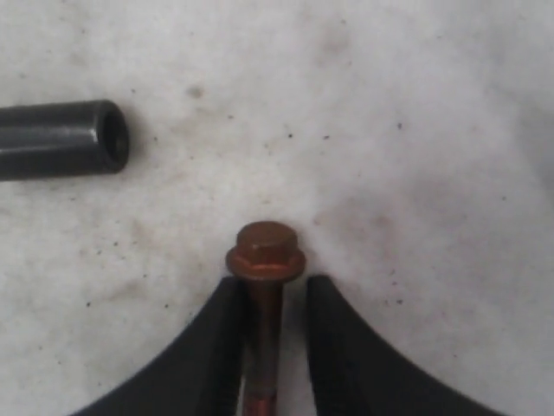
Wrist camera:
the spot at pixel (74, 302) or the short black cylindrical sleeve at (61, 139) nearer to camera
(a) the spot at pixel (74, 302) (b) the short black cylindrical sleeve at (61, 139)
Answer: b
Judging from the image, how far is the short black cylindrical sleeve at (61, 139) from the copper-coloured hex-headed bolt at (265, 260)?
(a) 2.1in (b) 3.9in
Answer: a
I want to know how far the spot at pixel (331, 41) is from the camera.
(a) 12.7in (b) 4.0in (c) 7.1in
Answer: b
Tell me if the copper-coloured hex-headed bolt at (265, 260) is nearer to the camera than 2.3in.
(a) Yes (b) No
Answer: b
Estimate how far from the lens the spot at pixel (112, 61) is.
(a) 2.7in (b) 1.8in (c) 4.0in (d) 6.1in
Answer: c
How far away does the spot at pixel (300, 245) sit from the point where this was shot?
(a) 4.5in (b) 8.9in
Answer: a
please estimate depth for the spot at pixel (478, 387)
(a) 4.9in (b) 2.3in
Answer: a
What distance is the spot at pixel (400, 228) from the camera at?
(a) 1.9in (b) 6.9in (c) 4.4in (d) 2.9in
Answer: c
